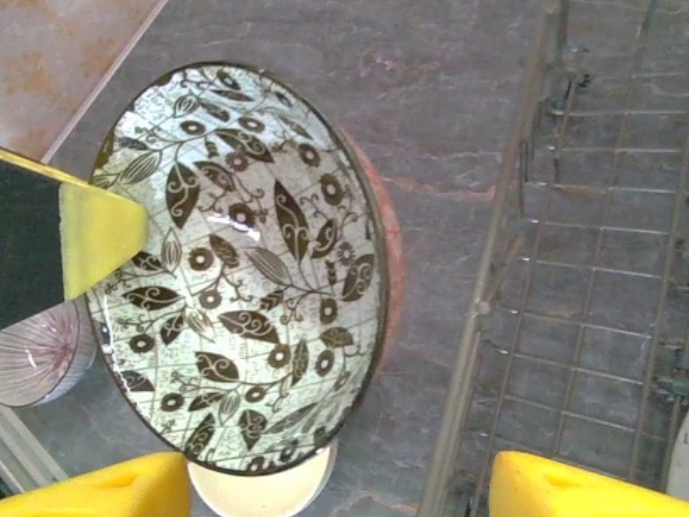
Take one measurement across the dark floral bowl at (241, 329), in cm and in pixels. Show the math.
Real span ≈ 11.2 cm
Edge pixels: (235, 472), (249, 69)
Span in the image = √((249 - 235)² + (472 - 69)²) = 403 px
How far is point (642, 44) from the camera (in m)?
0.443
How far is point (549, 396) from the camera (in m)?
0.392
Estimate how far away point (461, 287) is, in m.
0.433
